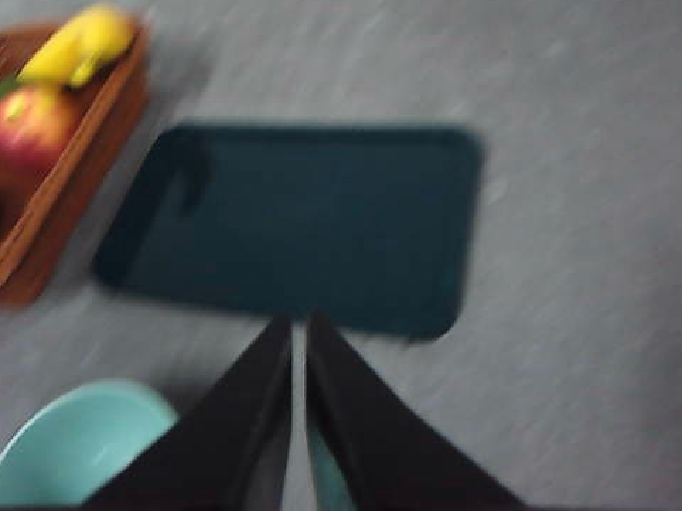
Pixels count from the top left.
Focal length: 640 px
The image puts the dark tray located at (299, 225) at a depth of 440 mm.
